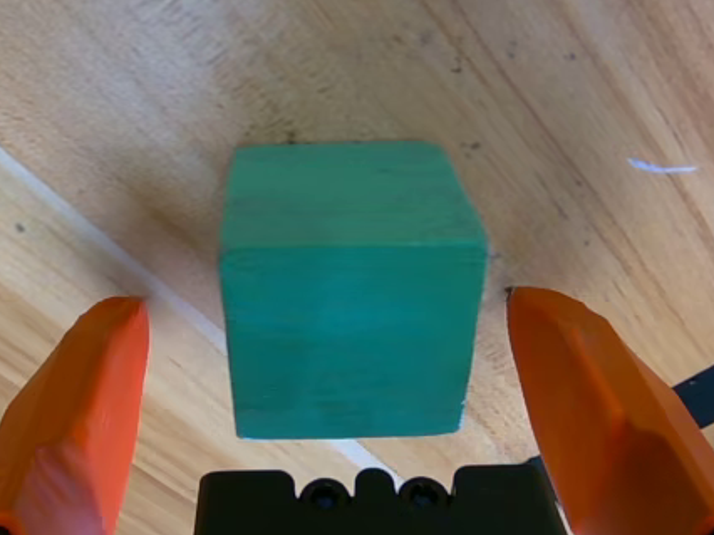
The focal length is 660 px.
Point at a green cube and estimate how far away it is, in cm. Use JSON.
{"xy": [354, 245], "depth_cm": 9.6}
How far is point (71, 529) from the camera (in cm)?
9.8
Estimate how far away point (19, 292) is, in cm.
14.9
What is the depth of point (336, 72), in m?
0.122
